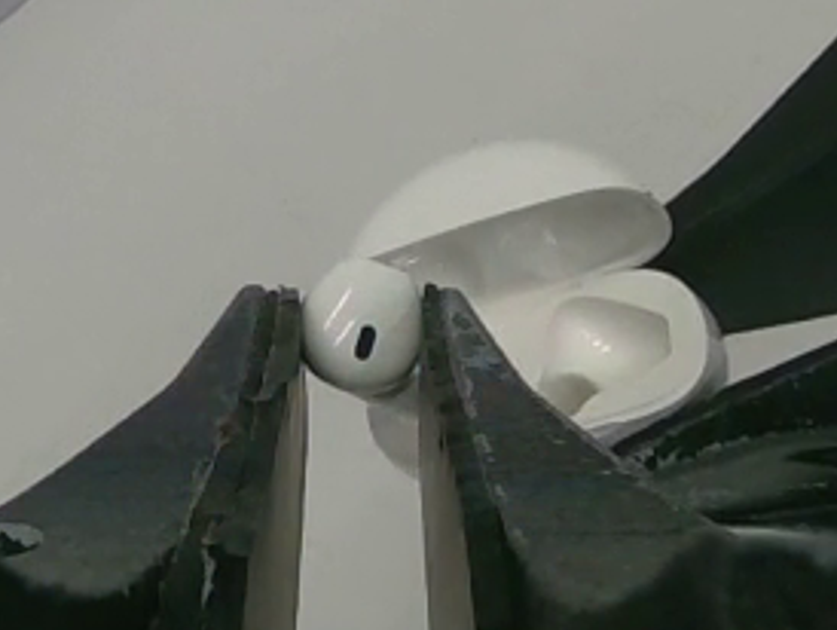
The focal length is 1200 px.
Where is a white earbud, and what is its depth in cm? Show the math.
Pixel: (365, 313)
Endpoints: (361, 258), (361, 396)
Apparent size = 396 - 258 = 138 px
True size ≈ 1.6 cm
Depth = focal length × true size / apparent size = 1200 × 1.6 / 138 = 13.9 cm
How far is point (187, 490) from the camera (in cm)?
8.5
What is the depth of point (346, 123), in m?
0.513
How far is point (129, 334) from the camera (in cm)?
48.9
